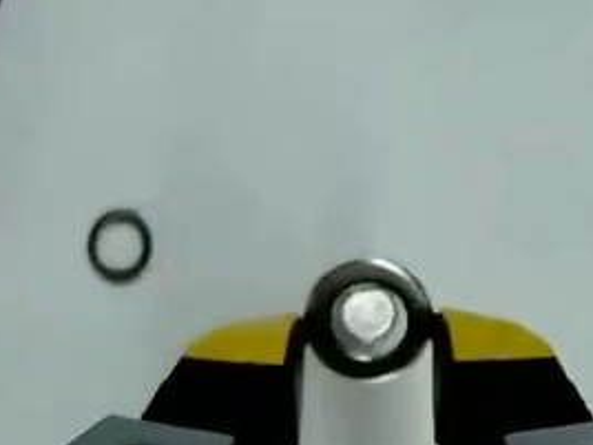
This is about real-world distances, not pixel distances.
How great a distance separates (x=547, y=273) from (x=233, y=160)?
159 mm

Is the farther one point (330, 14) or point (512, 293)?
point (330, 14)

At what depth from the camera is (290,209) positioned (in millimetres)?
214

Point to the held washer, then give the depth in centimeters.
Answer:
[370,319], 13.6 centimeters

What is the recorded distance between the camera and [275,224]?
0.213 m

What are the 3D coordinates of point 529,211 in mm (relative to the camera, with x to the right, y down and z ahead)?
(112, -1, 209)

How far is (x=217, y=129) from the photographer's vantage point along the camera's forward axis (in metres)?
0.225

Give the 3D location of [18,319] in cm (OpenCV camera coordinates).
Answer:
(-13.9, 5.7, 20.5)

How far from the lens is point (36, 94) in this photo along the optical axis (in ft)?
0.769

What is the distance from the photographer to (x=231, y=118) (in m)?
0.226

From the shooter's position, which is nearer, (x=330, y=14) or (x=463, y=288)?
(x=463, y=288)

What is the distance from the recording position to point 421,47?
0.233m

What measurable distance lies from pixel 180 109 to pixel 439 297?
0.504 ft

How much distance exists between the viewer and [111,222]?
0.214m

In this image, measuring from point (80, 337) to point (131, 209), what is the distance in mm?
68

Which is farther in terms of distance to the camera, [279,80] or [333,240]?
[279,80]

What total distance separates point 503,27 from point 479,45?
2.3cm

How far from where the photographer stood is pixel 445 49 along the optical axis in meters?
0.232
